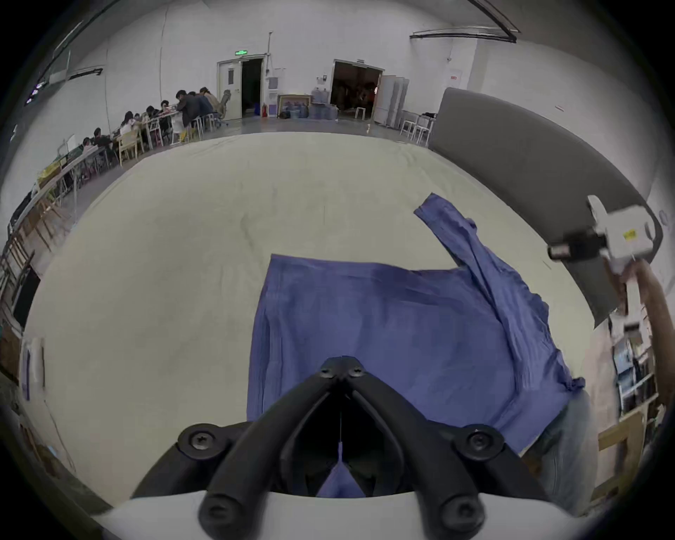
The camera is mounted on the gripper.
[request] Could you estimate how far the spot at column 254, row 306 is from the camera?
[reply] 247 mm
[request] From where this photo was taken, how far away is the spot at column 458, row 272?
[reply] 337 mm
[request] Tell me the distance from the viewpoint to the spot at column 372, row 308.
[reply] 264 mm
[request] Which is farther from the spot the photo was taken from, the spot at column 439, row 123 or the spot at column 243, row 356?
[reply] The spot at column 439, row 123
[request] camera to the spot at column 218, row 114 distance pls
[reply] 3323 mm
[request] how far apart the spot at column 243, row 356 and the spot at column 439, row 123
[reply] 1570 mm
[request] Camera-to-spot at column 296, row 371 range?
[reply] 198 mm
